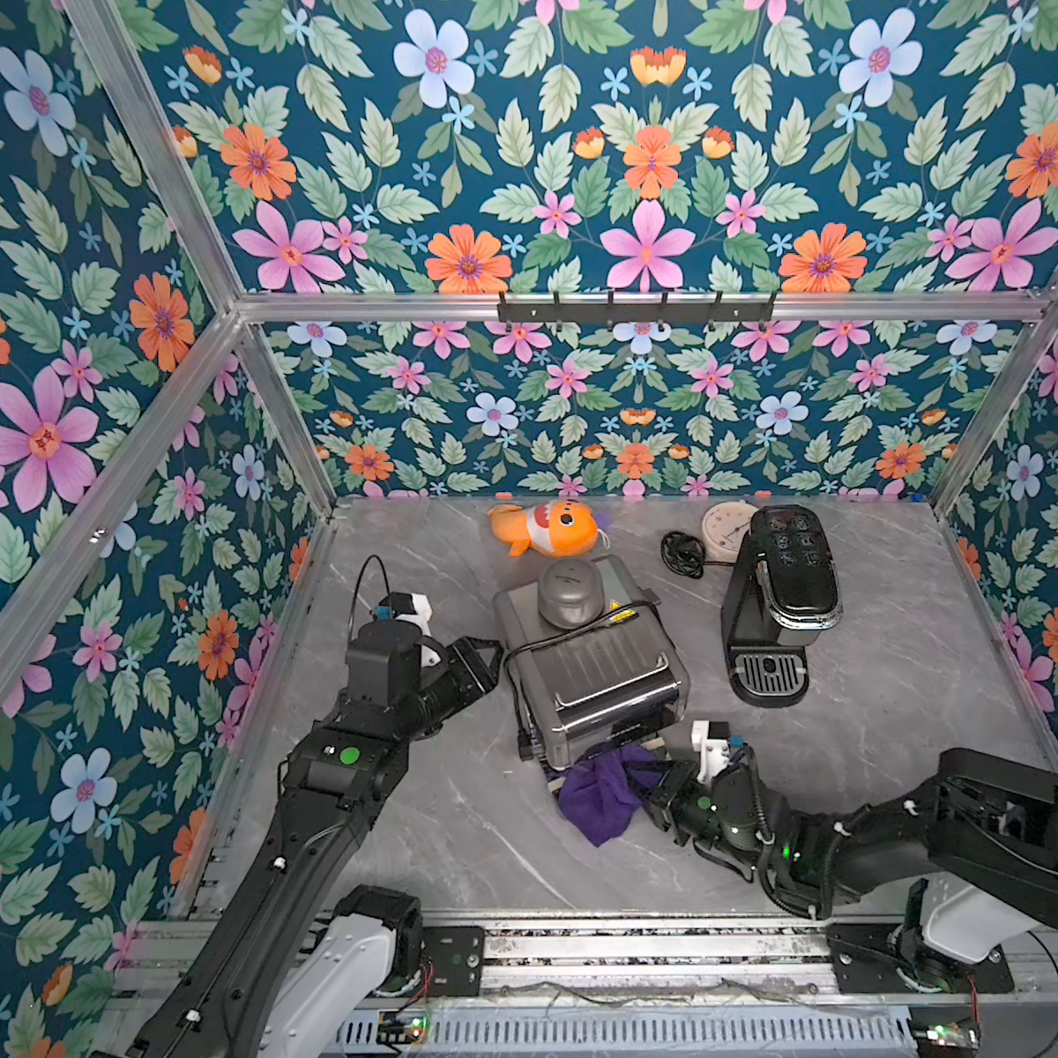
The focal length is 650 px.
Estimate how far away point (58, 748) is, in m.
0.68
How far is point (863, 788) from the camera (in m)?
0.89
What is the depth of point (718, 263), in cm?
91.4
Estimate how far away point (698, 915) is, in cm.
80.3
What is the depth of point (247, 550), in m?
1.03
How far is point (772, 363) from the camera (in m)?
1.05
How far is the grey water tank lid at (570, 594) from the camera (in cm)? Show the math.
True size ≈ 8.3 cm
Edge pixels: (570, 557), (570, 631)
Size in pixels = 631 − 557 = 74 px
Depth = focal length × true size ÷ size in pixels = 650 × 8.3 ÷ 74 = 72.9 cm
